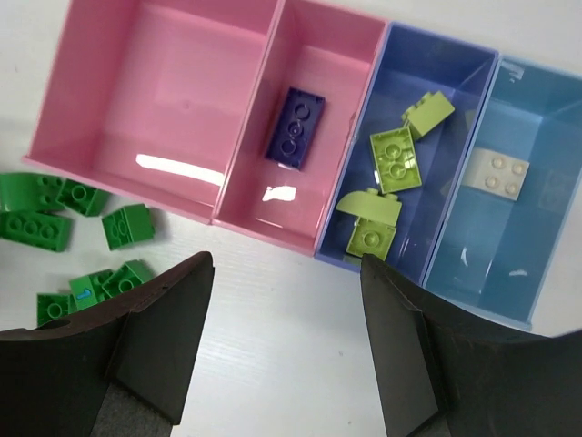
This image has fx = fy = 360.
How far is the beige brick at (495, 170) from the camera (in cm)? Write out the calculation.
True size ≈ 3.1 cm
Opposite edges: (489, 192), (501, 154)
Size in the image = √((501 − 489)² + (192 − 154)²) = 40 px
Distance from the camera = focal length × true size / size in the image = 360 × 3.1 / 40 = 27.9 cm
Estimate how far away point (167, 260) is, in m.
0.323
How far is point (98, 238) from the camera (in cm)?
32.8
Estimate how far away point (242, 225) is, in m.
0.256
